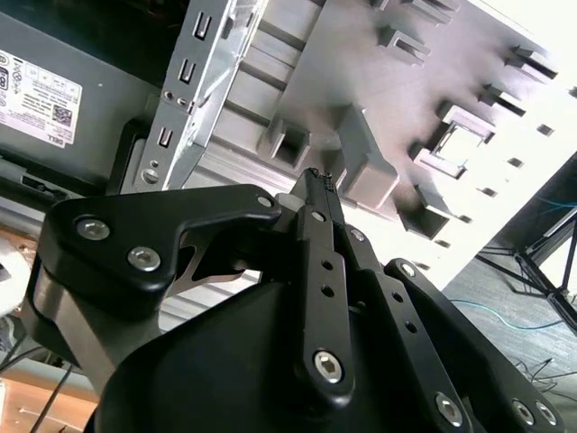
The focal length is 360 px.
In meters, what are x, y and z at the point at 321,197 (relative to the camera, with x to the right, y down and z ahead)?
(0.014, -0.007, 0.144)

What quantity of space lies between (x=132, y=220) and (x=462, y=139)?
0.340 metres

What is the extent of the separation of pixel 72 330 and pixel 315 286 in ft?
0.173

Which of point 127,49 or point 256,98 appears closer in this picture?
point 127,49

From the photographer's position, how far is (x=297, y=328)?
7.0 cm

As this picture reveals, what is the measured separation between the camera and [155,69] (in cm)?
21.2

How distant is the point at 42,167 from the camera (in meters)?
0.217

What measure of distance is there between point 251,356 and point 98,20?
261 mm

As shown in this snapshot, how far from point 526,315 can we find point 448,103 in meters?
1.725

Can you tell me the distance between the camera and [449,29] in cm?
30.5

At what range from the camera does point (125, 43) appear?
22.5 cm

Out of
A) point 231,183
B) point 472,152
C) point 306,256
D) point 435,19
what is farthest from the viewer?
point 231,183

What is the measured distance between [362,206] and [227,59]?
0.770 feet

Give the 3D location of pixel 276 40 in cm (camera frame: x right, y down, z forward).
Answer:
(-1.0, -15.8, 32.1)

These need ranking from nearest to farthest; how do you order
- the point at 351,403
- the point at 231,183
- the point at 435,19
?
1. the point at 351,403
2. the point at 435,19
3. the point at 231,183

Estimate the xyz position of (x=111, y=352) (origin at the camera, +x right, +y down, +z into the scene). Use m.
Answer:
(-0.032, 0.025, 0.065)

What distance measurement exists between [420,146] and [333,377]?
13.03 inches

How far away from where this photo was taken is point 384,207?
0.402 meters

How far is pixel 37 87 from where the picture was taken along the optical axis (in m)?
0.194

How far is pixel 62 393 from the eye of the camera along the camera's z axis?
0.839 m

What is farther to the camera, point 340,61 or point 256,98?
point 256,98

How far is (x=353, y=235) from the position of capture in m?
0.128

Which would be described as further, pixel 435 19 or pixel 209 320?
pixel 435 19
